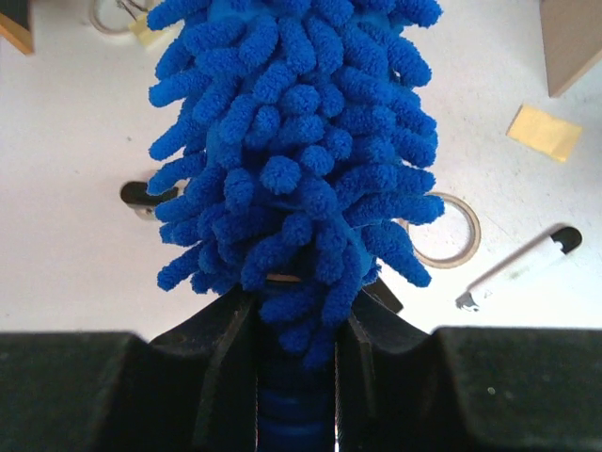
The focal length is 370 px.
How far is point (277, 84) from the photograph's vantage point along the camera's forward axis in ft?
0.308

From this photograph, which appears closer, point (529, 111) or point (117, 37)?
point (529, 111)

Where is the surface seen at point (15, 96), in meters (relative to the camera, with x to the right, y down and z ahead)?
(-0.403, -0.182, 0.515)

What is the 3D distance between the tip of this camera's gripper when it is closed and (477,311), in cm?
34.9

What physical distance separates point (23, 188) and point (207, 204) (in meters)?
0.503

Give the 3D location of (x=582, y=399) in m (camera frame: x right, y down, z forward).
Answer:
(0.024, 0.015, 0.031)

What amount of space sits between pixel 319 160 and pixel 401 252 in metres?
0.038

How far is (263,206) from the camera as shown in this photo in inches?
4.03

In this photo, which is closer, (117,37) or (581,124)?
(581,124)

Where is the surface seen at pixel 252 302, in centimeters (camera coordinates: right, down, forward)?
(-1.3, 2.1, 10.2)

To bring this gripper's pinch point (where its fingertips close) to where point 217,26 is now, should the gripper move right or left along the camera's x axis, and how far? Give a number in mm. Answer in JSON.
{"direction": "left", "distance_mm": 21}

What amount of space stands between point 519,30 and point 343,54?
0.558 m

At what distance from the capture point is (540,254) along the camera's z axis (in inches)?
16.54

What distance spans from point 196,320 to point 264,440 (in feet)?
0.163

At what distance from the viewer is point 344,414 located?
3.71 inches

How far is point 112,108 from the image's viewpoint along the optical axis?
0.505 meters

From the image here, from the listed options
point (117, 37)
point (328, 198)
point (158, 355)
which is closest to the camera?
point (158, 355)

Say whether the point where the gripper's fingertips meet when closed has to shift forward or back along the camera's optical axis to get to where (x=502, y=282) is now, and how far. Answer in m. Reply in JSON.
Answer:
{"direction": "forward", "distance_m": 0.267}

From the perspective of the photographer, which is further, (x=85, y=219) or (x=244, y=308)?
(x=85, y=219)

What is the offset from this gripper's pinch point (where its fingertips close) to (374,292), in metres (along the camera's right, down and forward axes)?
(0.086, 0.059, 0.275)

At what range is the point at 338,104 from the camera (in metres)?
0.097

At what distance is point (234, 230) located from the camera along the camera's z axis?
0.101 m

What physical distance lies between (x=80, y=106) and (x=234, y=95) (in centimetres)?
51.3

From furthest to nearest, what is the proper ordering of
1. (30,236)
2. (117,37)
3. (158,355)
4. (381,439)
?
(117,37), (30,236), (381,439), (158,355)

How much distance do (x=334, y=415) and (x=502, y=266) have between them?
385 mm

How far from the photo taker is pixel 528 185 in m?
0.457

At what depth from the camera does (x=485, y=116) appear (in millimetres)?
482
